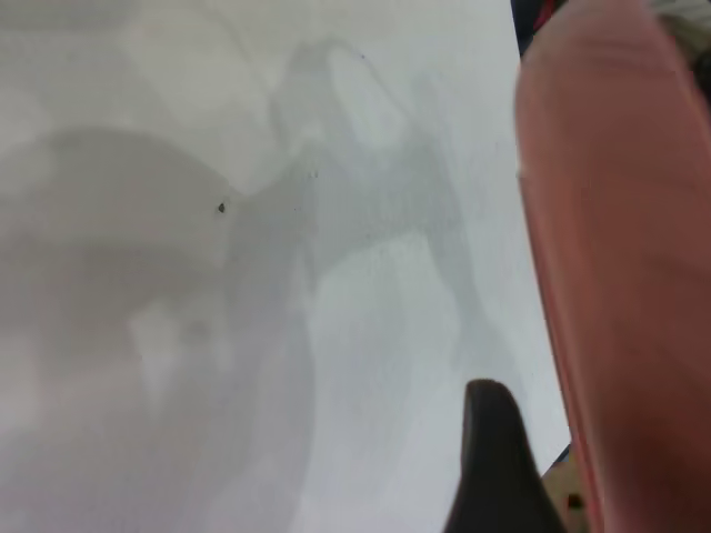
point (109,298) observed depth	0.26 m
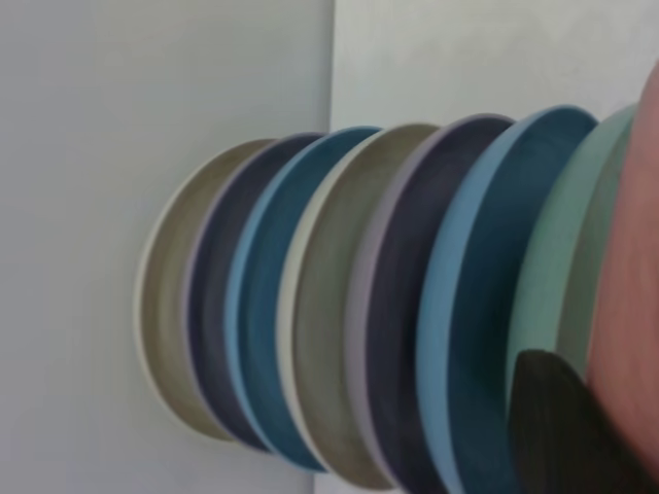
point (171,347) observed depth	0.39 m
